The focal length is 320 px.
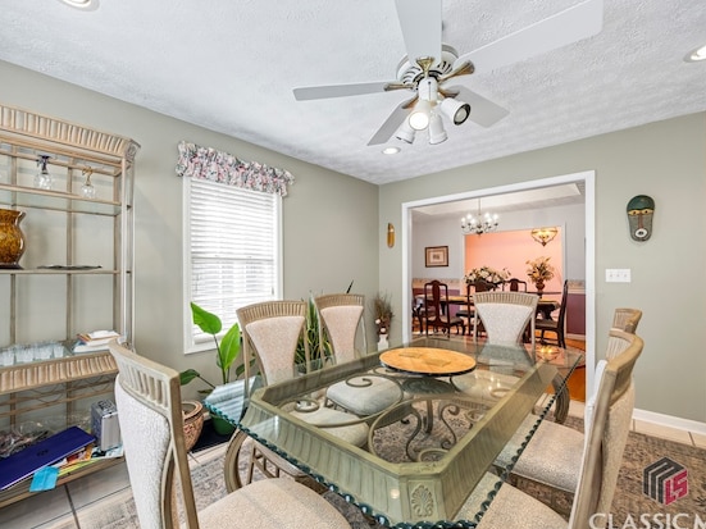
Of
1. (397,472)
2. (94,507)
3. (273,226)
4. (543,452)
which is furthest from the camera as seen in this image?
(273,226)

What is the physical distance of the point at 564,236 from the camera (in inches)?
262

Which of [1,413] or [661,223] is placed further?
[661,223]

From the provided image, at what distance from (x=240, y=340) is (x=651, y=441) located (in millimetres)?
3239

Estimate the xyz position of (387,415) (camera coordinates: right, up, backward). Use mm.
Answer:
(147, -664, -1425)

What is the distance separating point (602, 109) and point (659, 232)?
1147 millimetres

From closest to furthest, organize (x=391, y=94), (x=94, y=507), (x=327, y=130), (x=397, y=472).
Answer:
(x=397, y=472)
(x=94, y=507)
(x=391, y=94)
(x=327, y=130)

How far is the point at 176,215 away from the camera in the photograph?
2.53 m

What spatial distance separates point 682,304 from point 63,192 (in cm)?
451

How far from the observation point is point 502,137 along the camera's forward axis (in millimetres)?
3057

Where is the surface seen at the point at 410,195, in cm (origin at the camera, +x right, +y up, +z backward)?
(76, 93, -438)

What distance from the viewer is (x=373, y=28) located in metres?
1.62

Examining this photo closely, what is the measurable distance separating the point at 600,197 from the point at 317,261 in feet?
9.28

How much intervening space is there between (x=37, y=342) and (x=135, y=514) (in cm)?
115

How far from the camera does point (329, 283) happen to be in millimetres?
3890

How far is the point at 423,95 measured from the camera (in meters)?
1.53

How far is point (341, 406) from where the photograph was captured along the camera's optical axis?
60.4 inches

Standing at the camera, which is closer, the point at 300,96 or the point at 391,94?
the point at 300,96

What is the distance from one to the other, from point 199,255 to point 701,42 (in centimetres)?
351

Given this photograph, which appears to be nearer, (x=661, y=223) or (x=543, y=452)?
(x=543, y=452)

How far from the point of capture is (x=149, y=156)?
239 centimetres

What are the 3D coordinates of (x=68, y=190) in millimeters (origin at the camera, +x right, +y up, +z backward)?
(-1838, 479, -1985)

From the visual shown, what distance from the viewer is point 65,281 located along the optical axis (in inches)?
77.5
